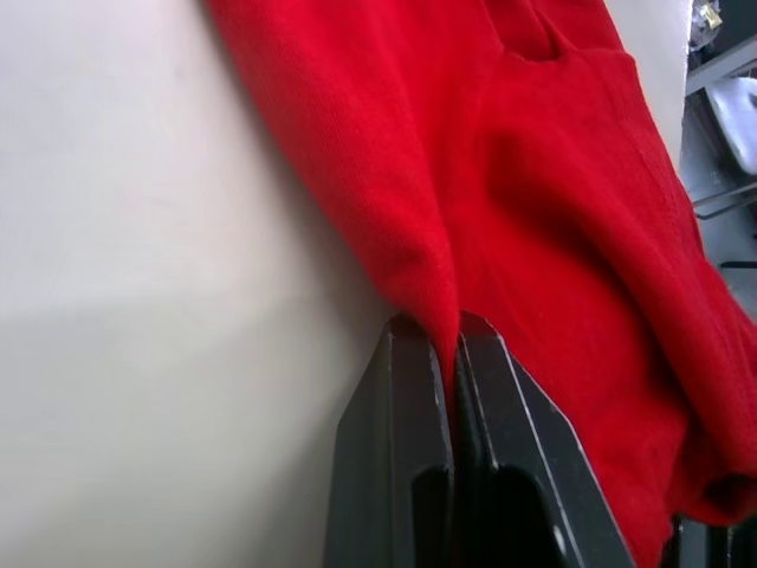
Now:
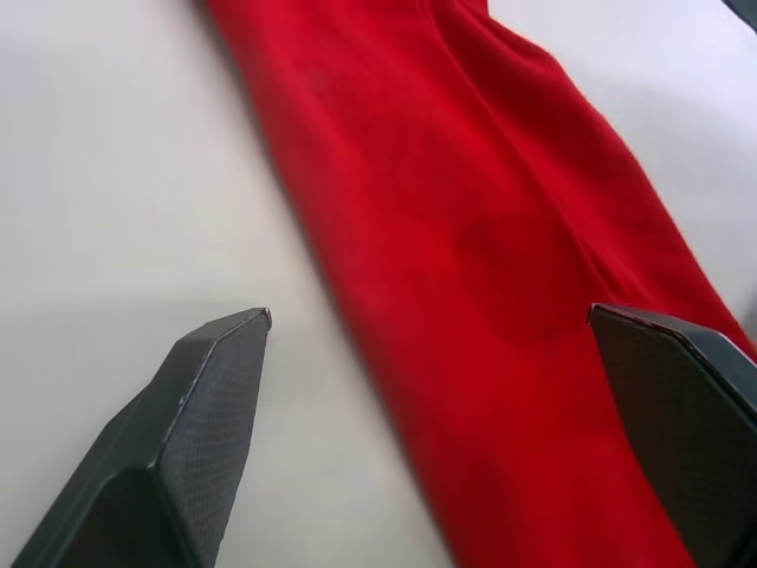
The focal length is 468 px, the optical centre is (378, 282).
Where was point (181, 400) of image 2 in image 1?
on the gripper
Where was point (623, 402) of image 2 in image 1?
on the gripper
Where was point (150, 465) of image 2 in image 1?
on the gripper
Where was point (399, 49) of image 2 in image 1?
out of view
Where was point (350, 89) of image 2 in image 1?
out of view
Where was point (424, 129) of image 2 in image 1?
out of view
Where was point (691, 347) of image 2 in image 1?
on the gripper
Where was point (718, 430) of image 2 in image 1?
on the gripper
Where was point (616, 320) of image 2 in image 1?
on the gripper
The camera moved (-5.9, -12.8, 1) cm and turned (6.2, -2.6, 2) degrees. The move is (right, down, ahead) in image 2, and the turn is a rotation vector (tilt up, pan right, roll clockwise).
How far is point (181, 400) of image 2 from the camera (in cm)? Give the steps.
Match in image 1: it moves with the camera, so can't triangulate
Depth ~ 6.2 cm
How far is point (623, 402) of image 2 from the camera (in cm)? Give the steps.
Match in image 1: it moves with the camera, so can't triangulate
Depth ~ 8.5 cm
